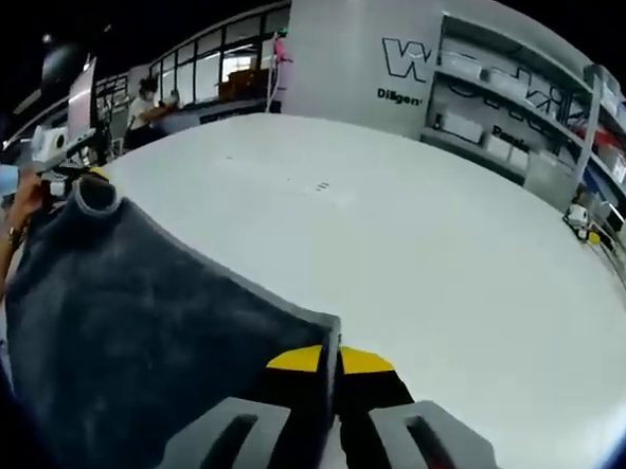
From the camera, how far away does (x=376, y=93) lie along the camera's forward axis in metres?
2.011

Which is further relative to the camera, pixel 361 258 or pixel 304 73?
pixel 304 73

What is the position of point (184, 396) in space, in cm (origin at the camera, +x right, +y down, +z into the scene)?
(-7.1, 8.6, 8.2)

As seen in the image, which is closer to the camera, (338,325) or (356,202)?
(338,325)

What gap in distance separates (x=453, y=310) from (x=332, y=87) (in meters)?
2.623

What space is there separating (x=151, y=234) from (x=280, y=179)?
18.8 centimetres

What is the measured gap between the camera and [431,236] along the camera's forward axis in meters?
0.222

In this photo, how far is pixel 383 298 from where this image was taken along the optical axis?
0.155m

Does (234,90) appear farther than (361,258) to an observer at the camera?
Yes

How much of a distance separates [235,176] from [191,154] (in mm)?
208

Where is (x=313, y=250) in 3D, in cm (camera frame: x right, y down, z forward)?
(0.0, 1.4, 19.3)

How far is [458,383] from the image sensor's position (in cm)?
9.6

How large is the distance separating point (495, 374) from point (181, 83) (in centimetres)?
637.8

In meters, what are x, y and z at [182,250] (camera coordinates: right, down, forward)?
(-0.114, 0.013, 0.171)

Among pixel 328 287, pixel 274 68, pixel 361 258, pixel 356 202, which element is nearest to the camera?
pixel 328 287

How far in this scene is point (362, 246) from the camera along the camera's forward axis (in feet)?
0.664

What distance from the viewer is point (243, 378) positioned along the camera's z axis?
9.6 centimetres

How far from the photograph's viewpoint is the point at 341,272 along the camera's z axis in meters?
0.174

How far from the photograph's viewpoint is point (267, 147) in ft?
1.455

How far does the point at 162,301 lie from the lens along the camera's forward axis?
0.423 feet

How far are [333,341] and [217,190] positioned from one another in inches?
9.70

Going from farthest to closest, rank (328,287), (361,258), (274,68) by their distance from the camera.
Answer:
1. (274,68)
2. (361,258)
3. (328,287)

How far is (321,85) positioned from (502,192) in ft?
7.788
